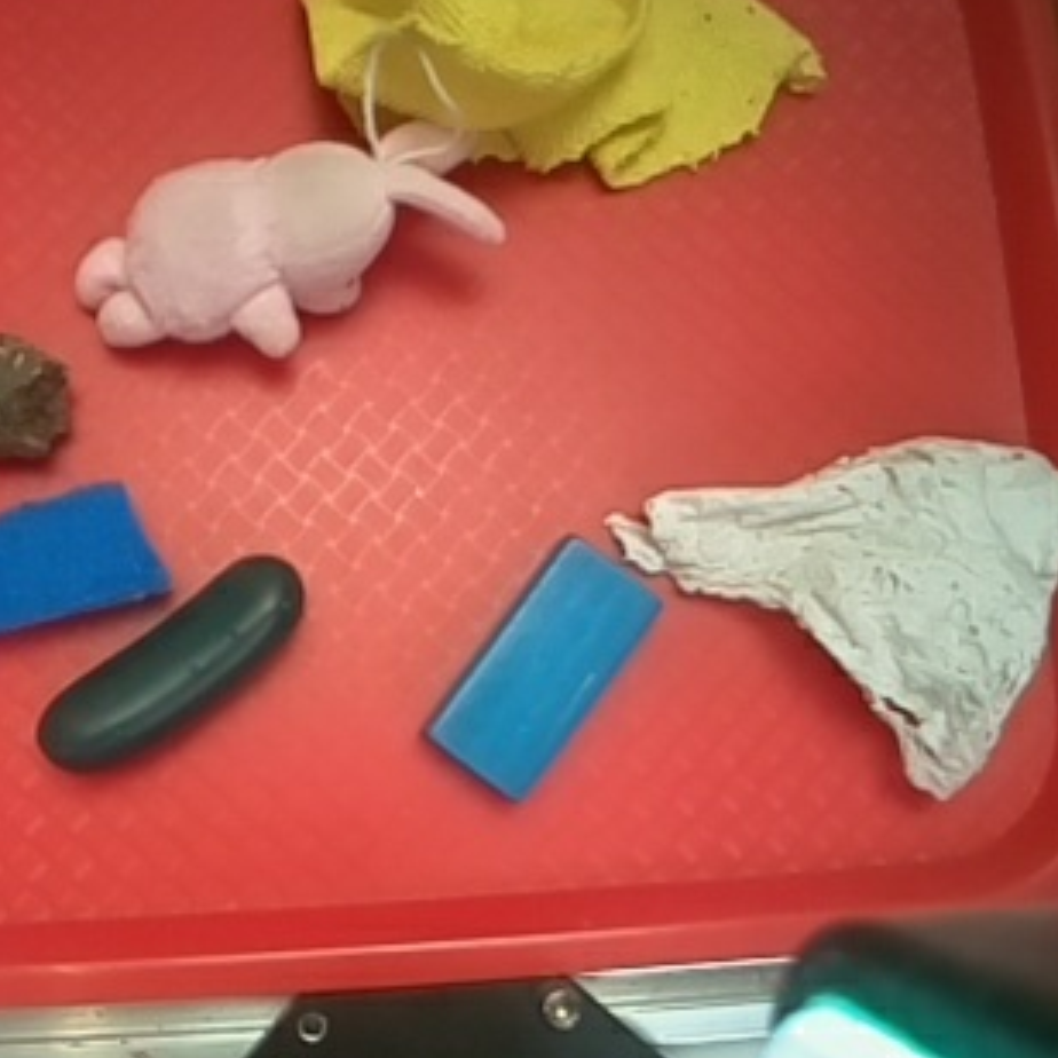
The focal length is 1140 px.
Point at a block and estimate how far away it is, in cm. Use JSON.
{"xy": [541, 668], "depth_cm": 26.9}
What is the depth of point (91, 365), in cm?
28.8
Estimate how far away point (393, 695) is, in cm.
28.4
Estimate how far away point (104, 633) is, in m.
0.283
